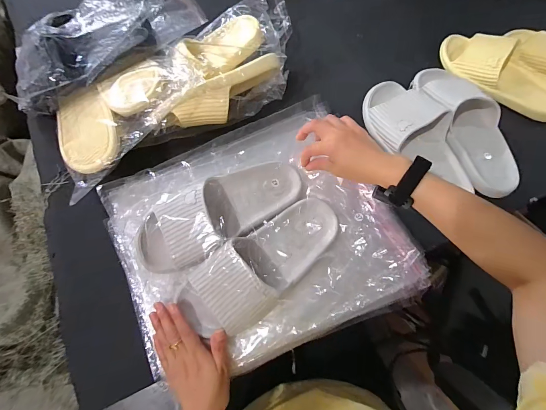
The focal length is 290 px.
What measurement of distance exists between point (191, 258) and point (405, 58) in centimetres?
59.4

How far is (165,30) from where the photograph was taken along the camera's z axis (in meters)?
0.577

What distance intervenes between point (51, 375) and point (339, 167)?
28.43 inches

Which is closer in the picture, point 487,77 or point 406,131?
point 406,131

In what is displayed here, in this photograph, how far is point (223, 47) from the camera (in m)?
0.532

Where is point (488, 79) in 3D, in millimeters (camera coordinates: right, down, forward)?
(418, -242, 566)

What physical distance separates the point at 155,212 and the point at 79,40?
35.5cm

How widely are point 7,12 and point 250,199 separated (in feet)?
2.713

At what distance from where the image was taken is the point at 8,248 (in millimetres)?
702

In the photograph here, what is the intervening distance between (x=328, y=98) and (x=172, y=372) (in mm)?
533

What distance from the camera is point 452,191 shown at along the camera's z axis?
0.339 meters

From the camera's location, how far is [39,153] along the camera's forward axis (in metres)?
0.539

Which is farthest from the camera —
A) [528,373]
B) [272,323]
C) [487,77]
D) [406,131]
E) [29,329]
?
[29,329]

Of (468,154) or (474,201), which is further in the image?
(468,154)

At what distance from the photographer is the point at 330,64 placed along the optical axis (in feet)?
2.040

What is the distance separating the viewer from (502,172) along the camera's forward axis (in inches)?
19.75

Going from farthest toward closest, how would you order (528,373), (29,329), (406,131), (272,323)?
(29,329)
(406,131)
(272,323)
(528,373)

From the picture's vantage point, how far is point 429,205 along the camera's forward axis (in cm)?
35.5

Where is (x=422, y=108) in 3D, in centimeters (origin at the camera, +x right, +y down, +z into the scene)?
(25.8, -16.6, 50.6)

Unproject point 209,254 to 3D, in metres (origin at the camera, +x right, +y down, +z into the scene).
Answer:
(-0.085, 0.066, 0.392)

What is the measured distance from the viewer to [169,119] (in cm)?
46.8

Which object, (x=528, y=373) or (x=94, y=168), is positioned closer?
(x=528, y=373)

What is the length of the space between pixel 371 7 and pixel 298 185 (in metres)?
0.516
